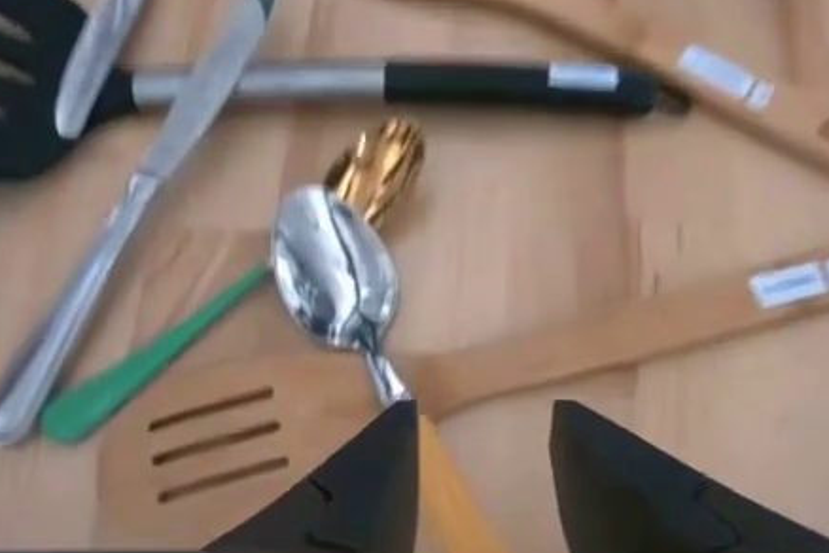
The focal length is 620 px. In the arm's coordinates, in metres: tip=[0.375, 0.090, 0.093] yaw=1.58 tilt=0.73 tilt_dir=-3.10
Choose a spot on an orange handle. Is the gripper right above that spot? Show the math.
Orange handle: at (472, 542)
Going straight down, the gripper lands at: (475, 489)
Error right in the image ≈ -0.001 m
Error up in the image ≈ -0.017 m
Image right, in the arm's axes = (cos(yaw), sin(yaw)) = (cos(1.58), sin(1.58)) = (-0.009, 1.000)
Image up, in the arm's axes = (-sin(yaw), cos(yaw)) = (-1.000, -0.009)
Move = error right * image right + error up * image up = -0.001 * (-0.009, 1.000) + (-0.017) * (-1.000, -0.009) = (0.017, -0.001) m
Goal = tip + move = (0.375, 0.090) + (0.017, -0.001) = (0.392, 0.089) m
Length of the move = sqrt(0.017^2 + (-0.001)^2) = 0.017 m
Lined up (within 0.02 m)? 0.017 < 0.02, so yes
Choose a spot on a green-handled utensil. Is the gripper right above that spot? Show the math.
Green-handled utensil: at (148, 362)
Going straight down, the gripper lands at: (475, 489)
Error right in the image ≈ -0.119 m
Error up in the image ≈ 0.044 m
Image right, in the arm's axes = (cos(yaw), sin(yaw)) = (cos(1.58), sin(1.58)) = (-0.009, 1.000)
Image up, in the arm's axes = (-sin(yaw), cos(yaw)) = (-1.000, -0.009)
Move = error right * image right + error up * image up = -0.119 * (-0.009, 1.000) + 0.044 * (-1.000, -0.009) = (-0.043, -0.119) m
Goal = tip + move = (0.375, 0.090) + (-0.043, -0.119) = (0.332, -0.029) m
Length of the move = sqrt((-0.043)^2 + (-0.119)^2) = 0.127 m
Lined up (within 0.02 m)? 0.127 >= 0.02, so no
